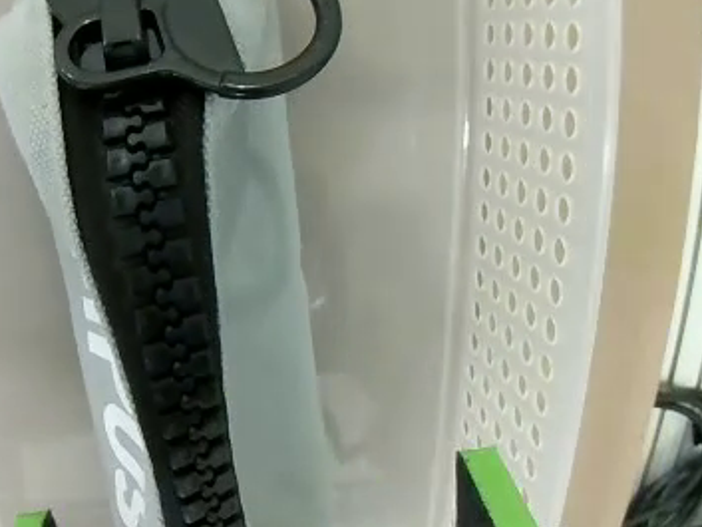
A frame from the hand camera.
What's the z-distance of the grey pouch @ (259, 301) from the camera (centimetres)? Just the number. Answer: 18.1
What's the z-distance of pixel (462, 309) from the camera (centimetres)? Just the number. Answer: 26.4
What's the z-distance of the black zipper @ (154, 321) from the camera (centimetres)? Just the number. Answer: 14.0
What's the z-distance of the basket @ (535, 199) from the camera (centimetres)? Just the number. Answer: 21.4
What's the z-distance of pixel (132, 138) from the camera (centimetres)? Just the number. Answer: 13.6
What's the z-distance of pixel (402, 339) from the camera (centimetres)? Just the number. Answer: 26.5
